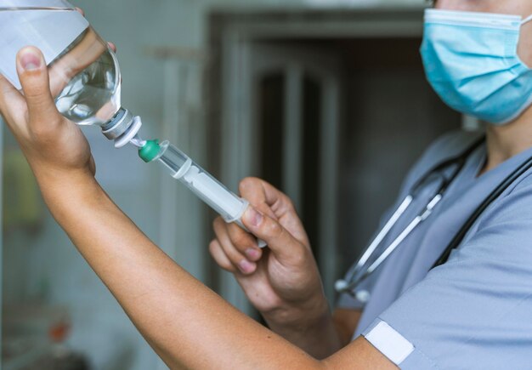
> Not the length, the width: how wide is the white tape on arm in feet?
about 0.1 feet
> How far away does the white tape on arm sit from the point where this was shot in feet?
about 4.2 feet
